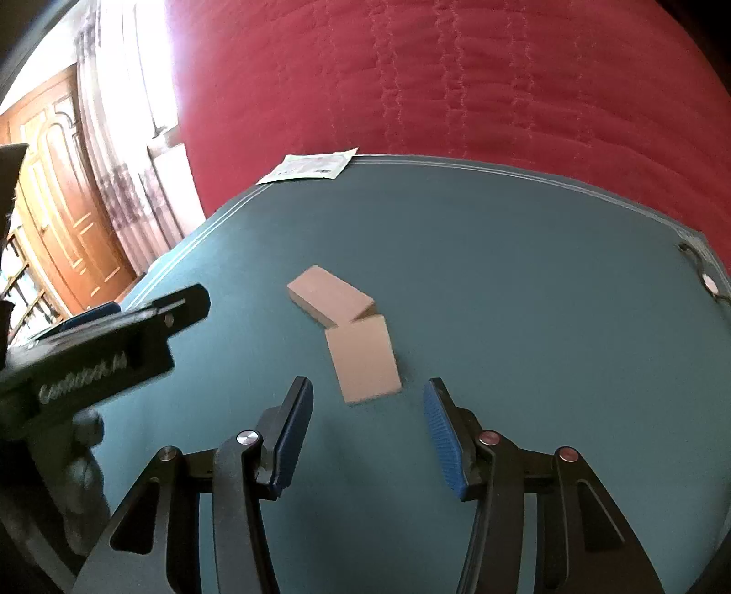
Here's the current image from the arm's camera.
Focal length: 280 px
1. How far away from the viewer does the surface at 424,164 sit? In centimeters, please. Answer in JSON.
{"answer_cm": 35.2}
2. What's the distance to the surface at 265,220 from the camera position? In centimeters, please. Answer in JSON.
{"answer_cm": 29.8}
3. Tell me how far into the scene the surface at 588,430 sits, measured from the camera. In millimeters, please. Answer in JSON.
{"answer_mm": 102}
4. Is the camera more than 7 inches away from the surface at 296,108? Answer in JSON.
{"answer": true}
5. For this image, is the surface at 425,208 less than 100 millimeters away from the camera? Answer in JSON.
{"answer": false}
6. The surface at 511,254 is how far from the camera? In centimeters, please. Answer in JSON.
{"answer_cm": 20.1}
